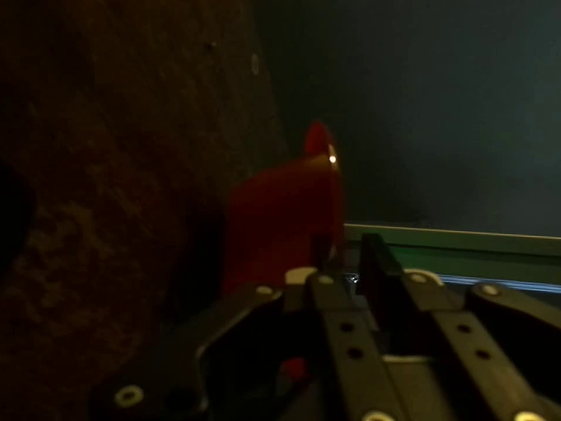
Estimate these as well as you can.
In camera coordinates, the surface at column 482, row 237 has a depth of 371 mm.
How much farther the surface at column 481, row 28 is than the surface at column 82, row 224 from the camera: 1111 mm.
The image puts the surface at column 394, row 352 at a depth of 130 mm.
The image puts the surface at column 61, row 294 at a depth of 124 mm.
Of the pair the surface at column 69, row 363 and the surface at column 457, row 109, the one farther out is the surface at column 457, row 109.
